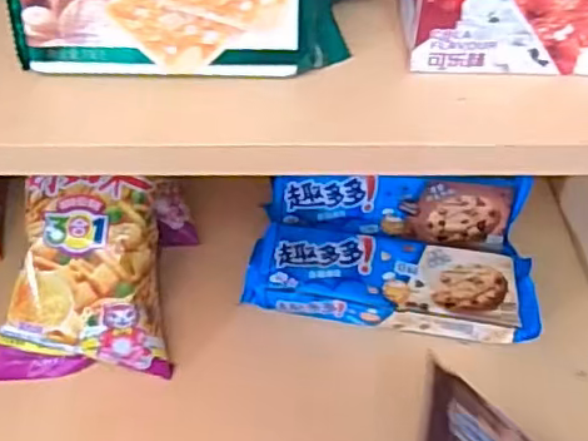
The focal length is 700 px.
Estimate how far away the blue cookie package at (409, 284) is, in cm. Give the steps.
Opposite edges: (245, 266), (538, 305)
Physical size ≈ 24.2 cm
Apparent size = sqrt((538 - 245)^2 + (305 - 266)^2) = 296 px
Distance = focal length * physical size / apparent size = 700 * 24.2 / 296 = 57.2 cm
